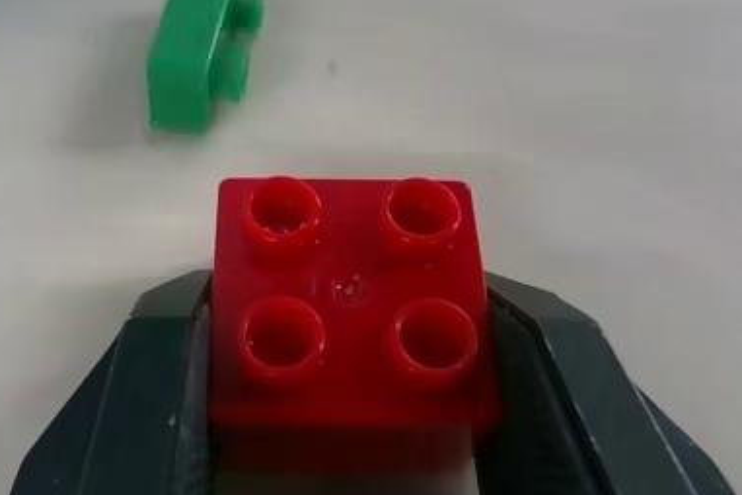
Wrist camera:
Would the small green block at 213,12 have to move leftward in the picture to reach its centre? no
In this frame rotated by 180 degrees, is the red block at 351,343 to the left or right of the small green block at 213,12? left
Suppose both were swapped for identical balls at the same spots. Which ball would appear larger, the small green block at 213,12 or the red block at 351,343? the red block
